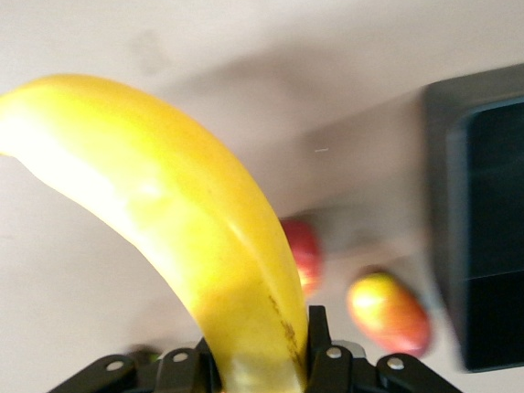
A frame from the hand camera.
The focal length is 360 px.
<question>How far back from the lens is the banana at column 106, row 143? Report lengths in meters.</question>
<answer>Roughly 0.093 m</answer>
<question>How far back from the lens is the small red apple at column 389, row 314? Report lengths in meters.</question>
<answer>Roughly 0.346 m</answer>
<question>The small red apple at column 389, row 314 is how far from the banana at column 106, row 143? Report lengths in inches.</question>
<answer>Roughly 12.6 in</answer>
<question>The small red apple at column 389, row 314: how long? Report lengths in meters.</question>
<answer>Roughly 0.098 m</answer>
